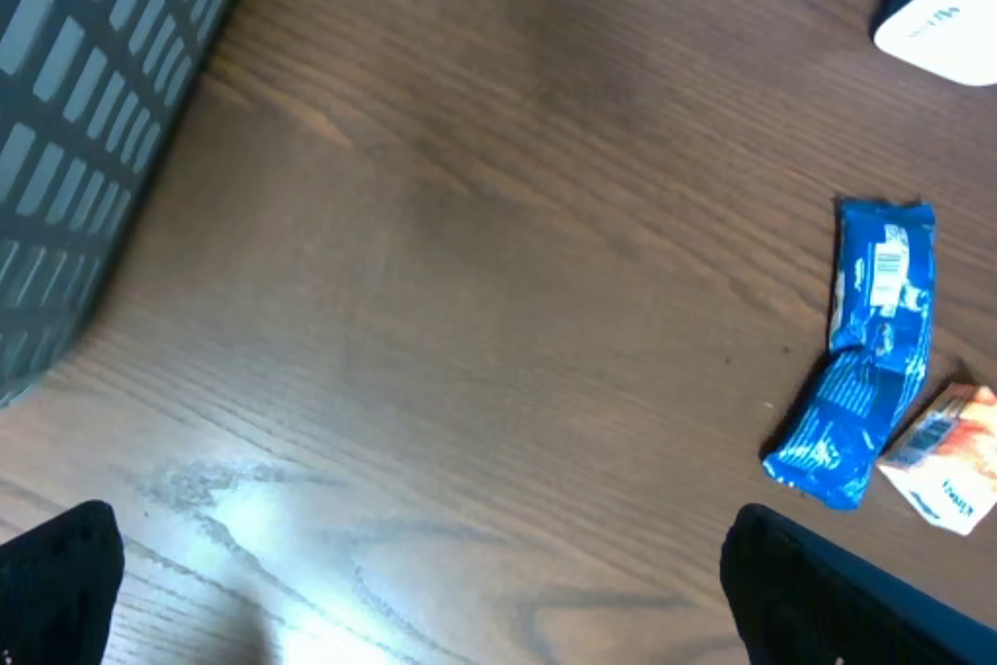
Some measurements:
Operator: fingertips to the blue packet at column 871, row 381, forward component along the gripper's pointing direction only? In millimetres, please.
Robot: 243 millimetres
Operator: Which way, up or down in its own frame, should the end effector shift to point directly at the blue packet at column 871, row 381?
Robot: Down
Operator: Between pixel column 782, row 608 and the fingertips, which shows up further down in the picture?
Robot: Pixel column 782, row 608
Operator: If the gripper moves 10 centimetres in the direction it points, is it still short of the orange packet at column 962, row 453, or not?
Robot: Yes
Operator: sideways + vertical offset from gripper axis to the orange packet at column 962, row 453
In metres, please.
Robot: Right by 0.318 metres, down by 0.160 metres
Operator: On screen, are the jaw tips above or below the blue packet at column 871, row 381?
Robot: Below
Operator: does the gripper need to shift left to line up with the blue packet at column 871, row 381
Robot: No
